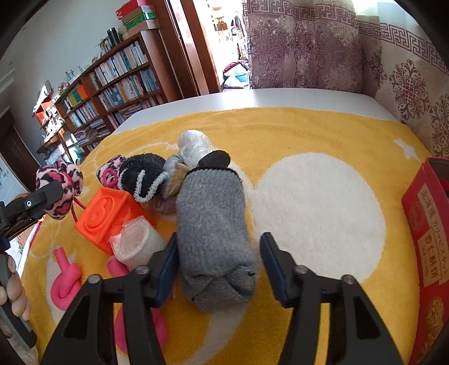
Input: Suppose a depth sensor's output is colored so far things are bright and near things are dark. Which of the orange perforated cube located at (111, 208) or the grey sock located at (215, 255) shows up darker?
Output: the grey sock
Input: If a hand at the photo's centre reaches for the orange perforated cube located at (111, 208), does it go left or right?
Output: left
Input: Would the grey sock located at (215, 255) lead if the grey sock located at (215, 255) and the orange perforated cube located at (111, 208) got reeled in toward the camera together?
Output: yes
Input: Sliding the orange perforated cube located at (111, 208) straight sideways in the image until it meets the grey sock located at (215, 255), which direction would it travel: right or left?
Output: right
